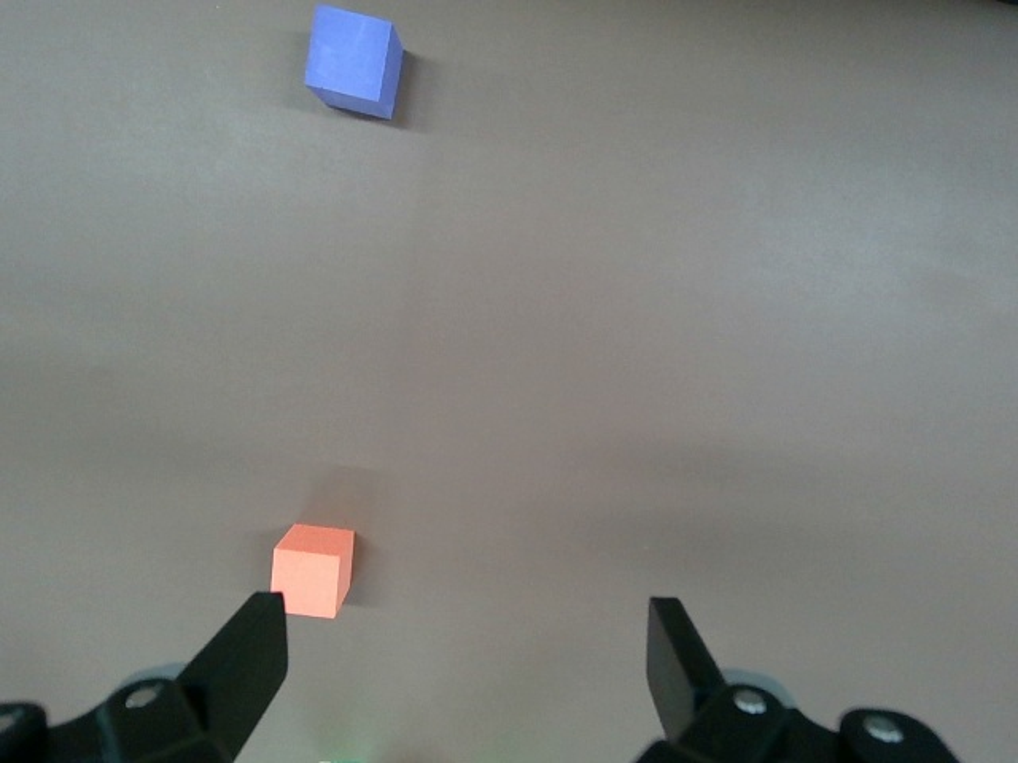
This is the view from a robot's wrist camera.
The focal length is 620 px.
[request] Is the 3 centimeters opening of the gripper wide enough for the orange block @ (312, 557)? Return a boolean.
[reply] false
[request] Must the orange block @ (312, 557) go left or right to be in the horizontal centre of the picture?
[reply] right
[request] To move the sky-blue block @ (355, 54) onto the spot where the orange block @ (312, 557) is, which way and how far in camera left/right, up/down and forward/back? Measure in cm.
[reply] 5.8 centimeters to the left, then 41.6 centimeters down, then 7.5 centimeters forward
